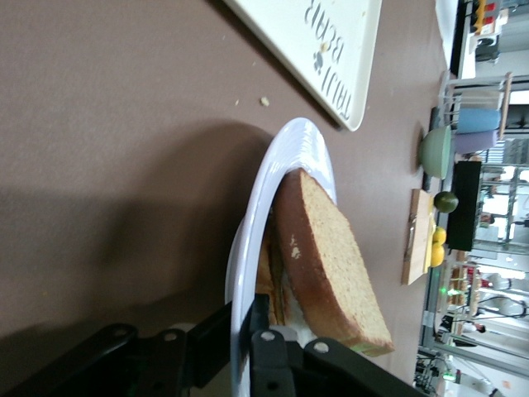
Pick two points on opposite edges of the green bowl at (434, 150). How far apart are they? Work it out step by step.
Actual size ≈ 11.5 cm
Edges: (432, 175), (437, 128)
Size in pixels = √((437 − 432)² + (175 − 128)²) = 47 px
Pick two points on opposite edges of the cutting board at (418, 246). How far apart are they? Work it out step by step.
Actual size ≈ 23.6 cm
Edges: (414, 280), (425, 192)
Size in pixels = √((425 − 414)² + (280 − 192)²) = 89 px
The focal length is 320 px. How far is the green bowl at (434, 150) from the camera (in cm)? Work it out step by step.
Depth = focal length × actual size ÷ size in pixels = 320 × 11.5 ÷ 47 = 78.3 cm
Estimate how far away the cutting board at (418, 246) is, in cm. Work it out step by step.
Depth = focal length × actual size ÷ size in pixels = 320 × 23.6 ÷ 89 = 84.9 cm
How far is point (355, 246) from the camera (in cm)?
23.1
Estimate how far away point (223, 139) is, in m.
0.20
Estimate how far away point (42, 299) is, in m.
0.12
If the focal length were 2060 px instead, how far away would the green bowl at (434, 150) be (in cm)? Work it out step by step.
Depth = focal length × actual size ÷ size in pixels = 2060 × 11.5 ÷ 47 = 504.0 cm
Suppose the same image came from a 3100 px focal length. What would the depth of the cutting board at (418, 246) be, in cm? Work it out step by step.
Depth = focal length × actual size ÷ size in pixels = 3100 × 23.6 ÷ 89 = 822.0 cm
